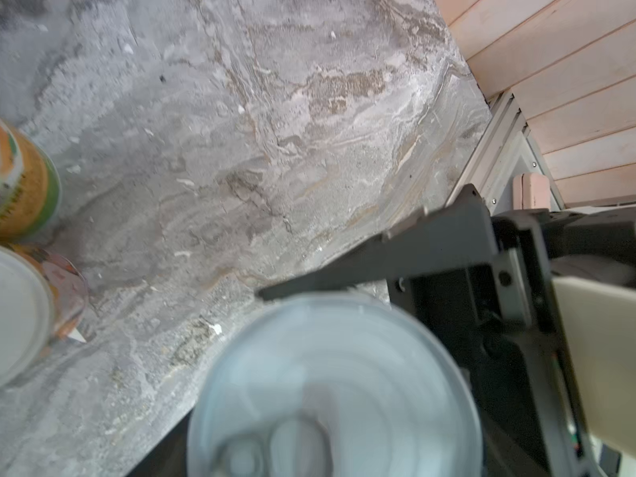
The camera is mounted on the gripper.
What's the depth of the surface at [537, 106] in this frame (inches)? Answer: 18.5 inches, roughly.
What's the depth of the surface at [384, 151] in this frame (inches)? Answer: 13.0 inches, roughly.
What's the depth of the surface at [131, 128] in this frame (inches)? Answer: 8.5 inches, roughly.
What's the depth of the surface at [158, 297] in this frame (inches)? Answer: 8.5 inches, roughly.
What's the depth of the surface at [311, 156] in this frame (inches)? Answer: 11.2 inches, roughly.
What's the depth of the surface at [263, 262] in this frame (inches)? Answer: 10.1 inches, roughly.
